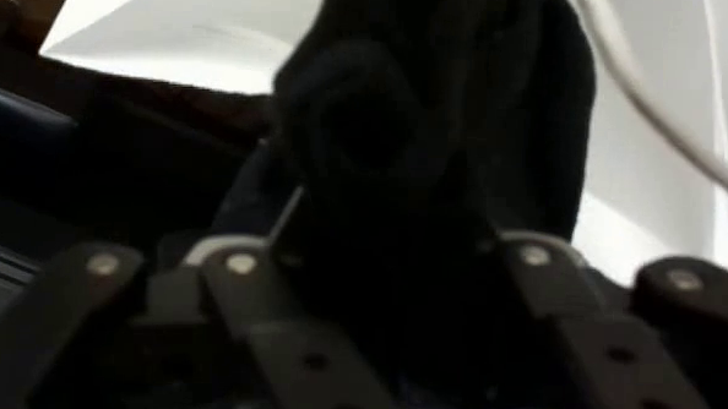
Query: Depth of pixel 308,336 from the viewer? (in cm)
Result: 10.4
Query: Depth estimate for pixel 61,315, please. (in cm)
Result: 10.9
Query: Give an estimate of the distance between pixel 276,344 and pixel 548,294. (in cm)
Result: 4.1
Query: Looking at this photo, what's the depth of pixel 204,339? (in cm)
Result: 11.8
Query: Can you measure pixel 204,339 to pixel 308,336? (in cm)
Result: 2.0
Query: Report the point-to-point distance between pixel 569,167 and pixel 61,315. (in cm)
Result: 9.1
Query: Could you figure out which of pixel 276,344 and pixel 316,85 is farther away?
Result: pixel 316,85
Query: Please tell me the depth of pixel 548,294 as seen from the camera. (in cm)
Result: 12.6
